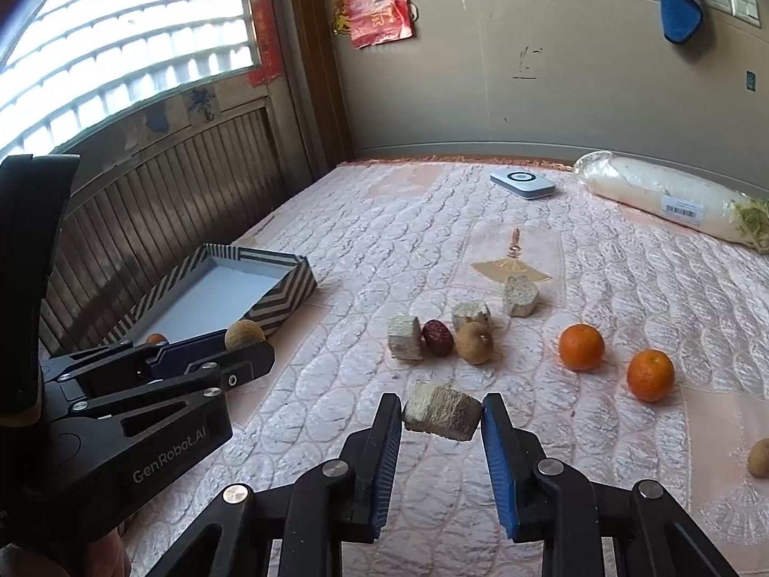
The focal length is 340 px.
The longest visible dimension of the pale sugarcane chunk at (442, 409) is 26 mm.
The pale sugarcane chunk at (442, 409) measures 17 mm across.
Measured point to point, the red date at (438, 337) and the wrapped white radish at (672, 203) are 343 mm apart.
